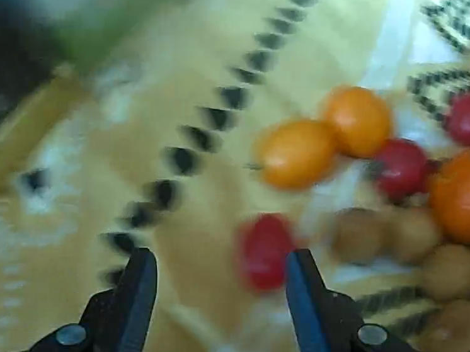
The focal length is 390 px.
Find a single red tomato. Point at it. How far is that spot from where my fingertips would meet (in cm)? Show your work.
Where the fingertips would meet: at (216, 276), depth: about 12.9 cm
Single red tomato: at (266, 251), depth: about 14.1 cm
Forward = object depth - fingertip depth = 14.1 - 12.9 = 1.2 cm
Right of the fingertips: about 1.8 cm
Down from the fingertips: about -0.6 cm
Distance = sqrt(forward^2 + right^2 + down^2) = sqrt(1.2^2 + 1.8^2 + (-0.6)^2) = 2.2 cm
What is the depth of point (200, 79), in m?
0.219
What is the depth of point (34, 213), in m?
0.196
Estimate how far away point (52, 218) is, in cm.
19.0
